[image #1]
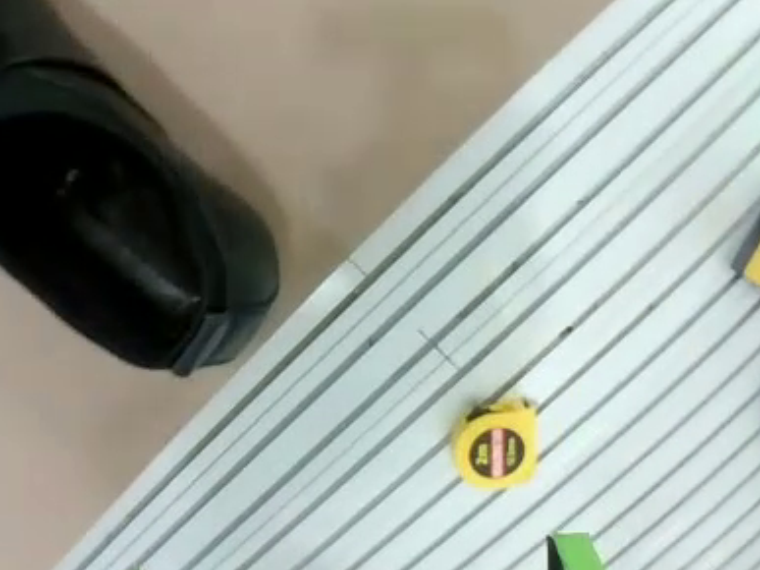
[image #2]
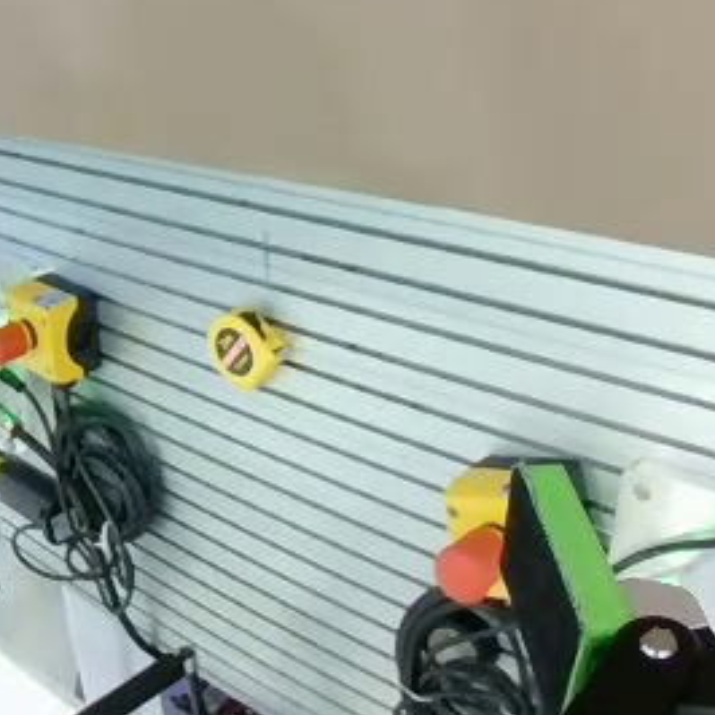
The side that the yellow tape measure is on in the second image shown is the left.
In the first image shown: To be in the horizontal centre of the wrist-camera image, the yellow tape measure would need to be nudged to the left.
